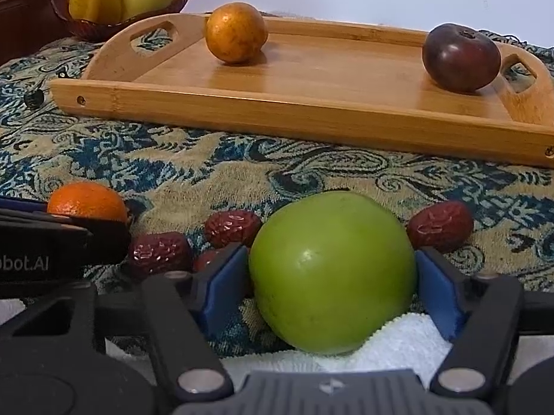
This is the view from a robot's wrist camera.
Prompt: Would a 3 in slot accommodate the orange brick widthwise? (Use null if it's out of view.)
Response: null

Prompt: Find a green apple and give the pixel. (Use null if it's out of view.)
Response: <332, 269>

